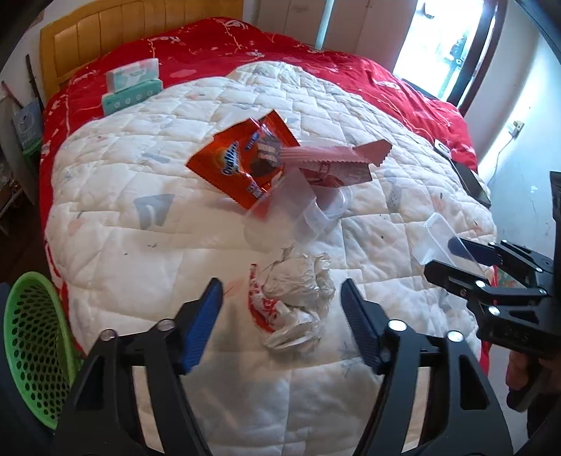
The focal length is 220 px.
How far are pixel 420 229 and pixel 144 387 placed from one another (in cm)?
30.3

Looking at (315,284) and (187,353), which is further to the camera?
(315,284)

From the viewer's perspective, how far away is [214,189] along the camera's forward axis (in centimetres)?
21.7

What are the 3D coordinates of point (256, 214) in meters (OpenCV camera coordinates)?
(-0.023, -0.011, 0.199)

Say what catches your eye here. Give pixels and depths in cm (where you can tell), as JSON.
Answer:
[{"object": "white quilt", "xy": [147, 266], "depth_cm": 14.4}, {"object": "crumpled foil-and-paper wad", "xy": [294, 301], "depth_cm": 10.8}, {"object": "green basket", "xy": [31, 354]}, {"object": "orange snack wrapper", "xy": [238, 161], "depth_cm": 17.2}, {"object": "pink wrapper", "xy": [336, 158], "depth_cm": 13.1}]

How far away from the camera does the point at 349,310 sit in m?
0.101

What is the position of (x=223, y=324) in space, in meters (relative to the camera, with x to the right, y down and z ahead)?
(-0.040, 0.067, 0.133)

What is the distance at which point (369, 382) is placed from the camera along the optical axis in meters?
0.118

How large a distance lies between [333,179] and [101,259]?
20.7 cm

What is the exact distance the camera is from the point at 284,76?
1.743 feet

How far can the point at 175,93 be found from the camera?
0.361 metres

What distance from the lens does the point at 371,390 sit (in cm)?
11.3

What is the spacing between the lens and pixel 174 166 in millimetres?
226

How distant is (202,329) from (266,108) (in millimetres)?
383

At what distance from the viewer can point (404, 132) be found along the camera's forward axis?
0.443 metres

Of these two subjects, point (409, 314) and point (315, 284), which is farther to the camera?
point (409, 314)

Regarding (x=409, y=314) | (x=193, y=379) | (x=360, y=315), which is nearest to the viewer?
(x=360, y=315)

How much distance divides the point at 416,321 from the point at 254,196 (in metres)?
0.186
